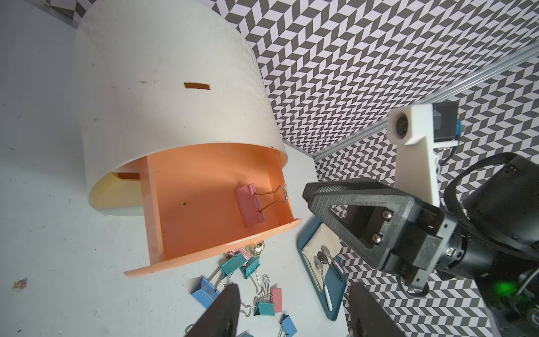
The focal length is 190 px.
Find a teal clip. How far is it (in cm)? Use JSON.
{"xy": [248, 269], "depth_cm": 43.8}
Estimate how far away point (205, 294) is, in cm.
34.3
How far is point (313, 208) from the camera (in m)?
0.170
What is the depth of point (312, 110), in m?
0.680
